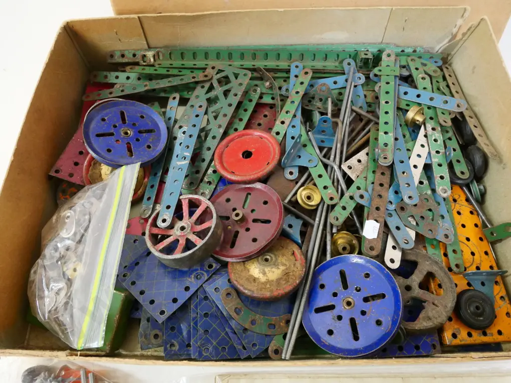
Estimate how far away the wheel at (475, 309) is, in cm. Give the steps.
Endpoints: (454, 309), (495, 309)
Real size ~ 3.2 cm
Size in the image = 495 - 454 = 41 px
Focal length ~ 350 px
Depth = focal length * real size / size in the image = 350 * 3.2 / 41 = 27.3 cm
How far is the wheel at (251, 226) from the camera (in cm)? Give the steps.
Endpoints: (242, 183), (242, 261)
Real size ~ 6.7 cm
Size in the image = 261 - 183 = 78 px
Depth = focal length * real size / size in the image = 350 * 6.7 / 78 = 30.1 cm
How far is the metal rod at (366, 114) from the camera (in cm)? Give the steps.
Endpoints: (351, 107), (379, 121)
Real size ~ 3.1 cm
Size in the image = sqrt((379 - 351)**2 + (121 - 107)**2) = 31 px
Depth = focal length * real size / size in the image = 350 * 3.1 / 31 = 35.0 cm
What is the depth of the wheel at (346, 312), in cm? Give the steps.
Endpoints: (352, 254), (352, 357)
Real size ~ 7.8 cm
Size in the image = 357 - 254 = 103 px
Depth = focal length * real size / size in the image = 350 * 7.8 / 103 = 26.5 cm
